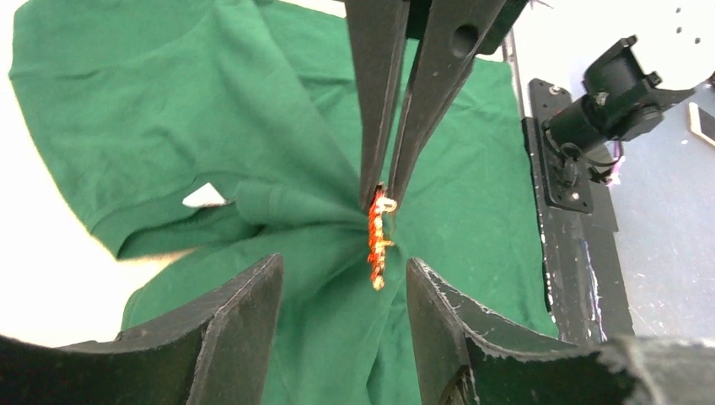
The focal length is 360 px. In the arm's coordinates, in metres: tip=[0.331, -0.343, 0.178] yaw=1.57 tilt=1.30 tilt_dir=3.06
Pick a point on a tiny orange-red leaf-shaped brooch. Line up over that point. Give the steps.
Tiny orange-red leaf-shaped brooch: at (383, 206)
Spot straight below the gripper: (290, 320)
Offset right in the image ≈ 0.010 m
Offset up in the image ≈ 0.019 m
Image right, in the arm's axes = (cos(yaw), sin(yaw)) = (cos(1.57), sin(1.57)) = (0.001, 1.000)
Image up, in the arm's axes = (-sin(yaw), cos(yaw)) = (-1.000, 0.001)
Move = offset right × image right + offset up × image up = 0.010 × (0.001, 1.000) + 0.019 × (-1.000, 0.001) = (-0.019, 0.010) m
Goal = tip + move = (0.331, -0.343) + (-0.019, 0.010) = (0.312, -0.333) m
Distance to move = √((-0.019)² + 0.010²) = 0.021 m
Lined up before the move (within 0.02 m)? 0.021 ≥ 0.02, so no
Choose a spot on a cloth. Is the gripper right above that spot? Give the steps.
Cloth: at (182, 96)
Spot straight below the gripper: (290, 320)
Offset right in the image ≈ -0.115 m
Offset up in the image ≈ 0.182 m
Image right, in the arm's axes = (cos(yaw), sin(yaw)) = (cos(1.57), sin(1.57)) = (0.001, 1.000)
Image up, in the arm's axes = (-sin(yaw), cos(yaw)) = (-1.000, 0.001)
Move = offset right × image right + offset up × image up = -0.115 × (0.001, 1.000) + 0.182 × (-1.000, 0.001) = (-0.182, -0.115) m
Goal = tip + move = (0.331, -0.343) + (-0.182, -0.115) = (0.149, -0.458) m
Distance to move = √((-0.182)² + (-0.115)²) = 0.215 m
Lined up (within 0.02 m)? 0.215 ≥ 0.02, so no
